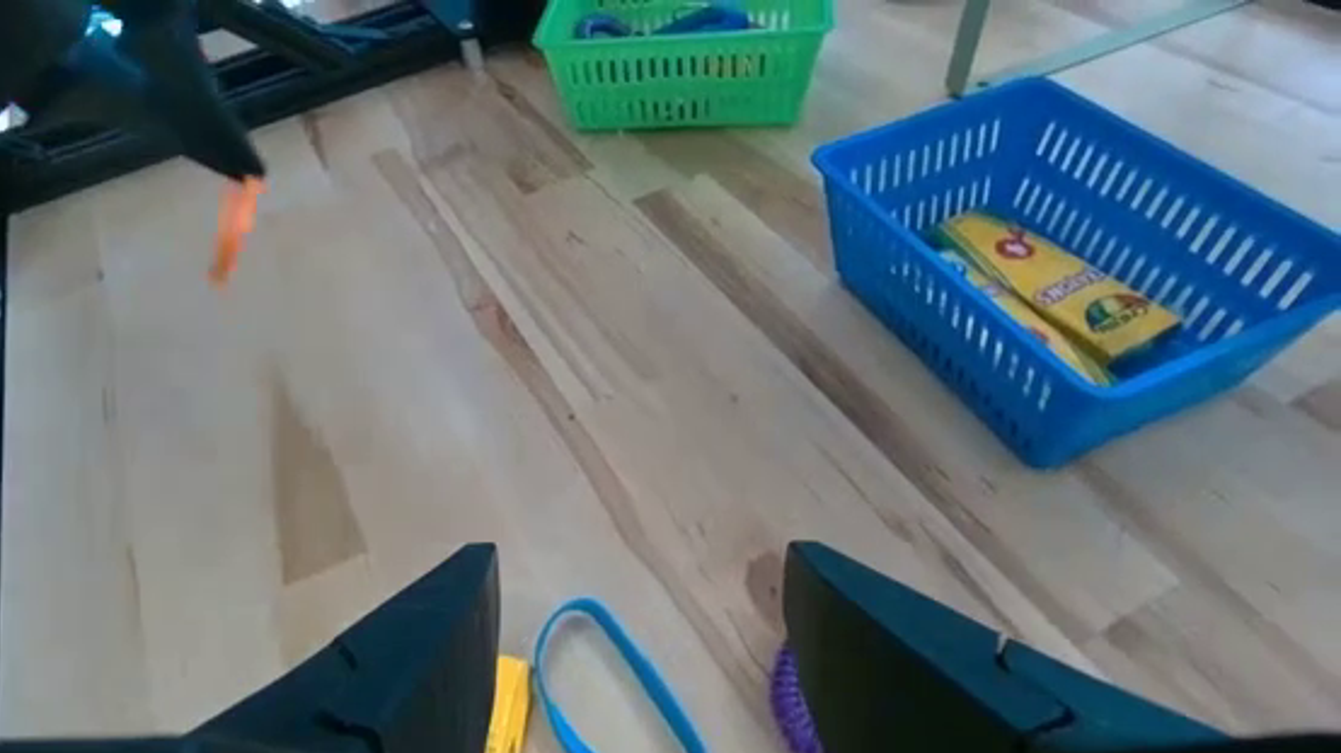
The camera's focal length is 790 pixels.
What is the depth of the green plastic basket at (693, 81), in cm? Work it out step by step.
Actual span ≈ 13.8 cm
Edge pixels: (548, 65), (812, 65)
Span in the image = 812 - 548 = 264 px
Depth = focal length * actual span / span in the image = 790 * 13.8 / 264 = 41.3 cm
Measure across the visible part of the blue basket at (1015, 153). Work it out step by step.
Actual span ≈ 11.8 cm
Edge pixels: (938, 369), (1161, 141)
Span in the image = sqrt((1161 - 938)^2 + (369 - 141)^2) = 319 px
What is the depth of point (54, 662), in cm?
27.3
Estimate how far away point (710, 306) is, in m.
0.347
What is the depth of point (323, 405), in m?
0.339
